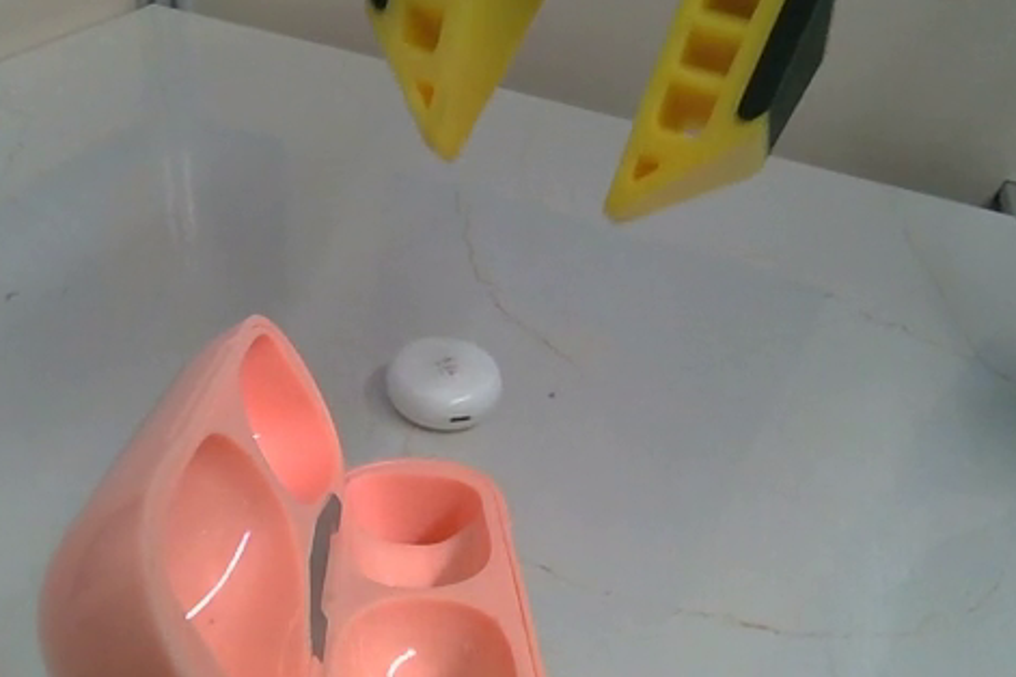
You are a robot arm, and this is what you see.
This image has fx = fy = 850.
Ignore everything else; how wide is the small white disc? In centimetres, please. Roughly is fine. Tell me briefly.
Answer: Best guess: 5 centimeters.
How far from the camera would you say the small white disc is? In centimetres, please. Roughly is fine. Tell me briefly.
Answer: It's roughly 35 centimeters from the lens.
